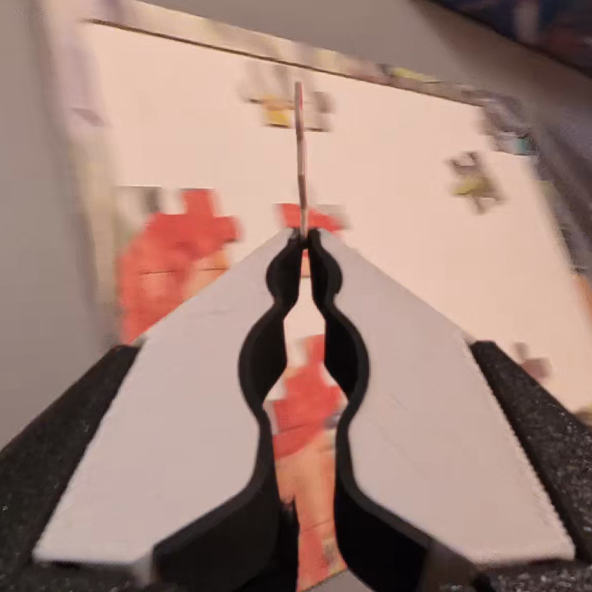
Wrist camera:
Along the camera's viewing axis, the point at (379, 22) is 12 in out.
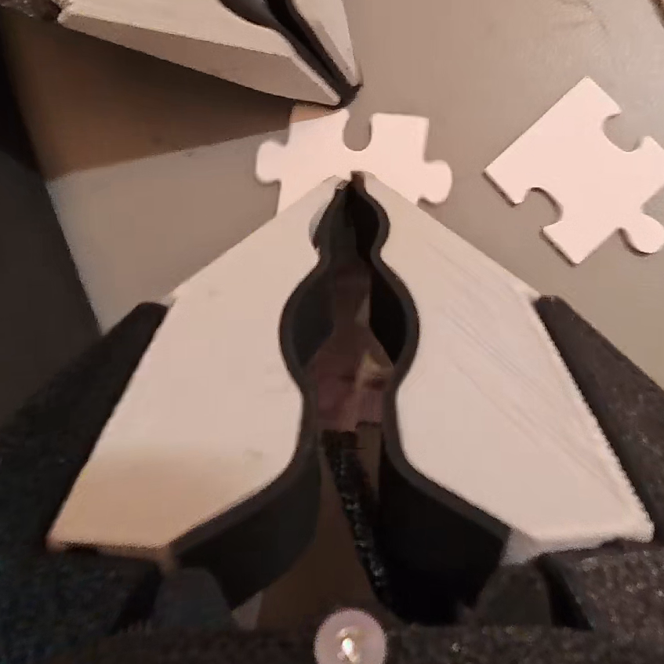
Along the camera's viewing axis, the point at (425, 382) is 3 in out.
